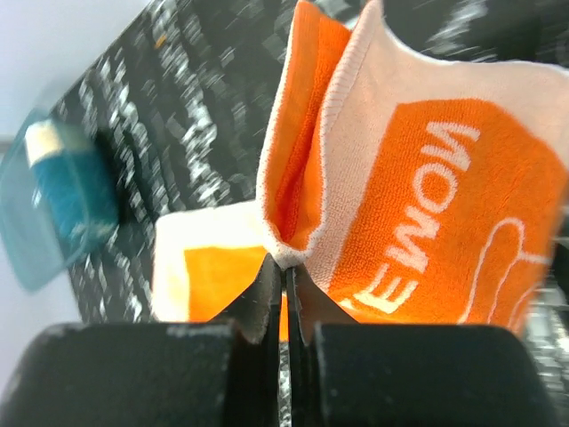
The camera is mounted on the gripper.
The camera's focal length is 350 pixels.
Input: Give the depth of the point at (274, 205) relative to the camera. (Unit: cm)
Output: 13.9 centimetres
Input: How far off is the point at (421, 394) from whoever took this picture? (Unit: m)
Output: 0.030 metres
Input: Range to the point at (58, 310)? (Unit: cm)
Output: 75.5 centimetres
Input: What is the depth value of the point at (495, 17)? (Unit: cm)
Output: 26.2 centimetres
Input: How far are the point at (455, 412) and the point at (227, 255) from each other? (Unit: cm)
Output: 42.7 centimetres
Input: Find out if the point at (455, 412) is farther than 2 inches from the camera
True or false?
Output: false
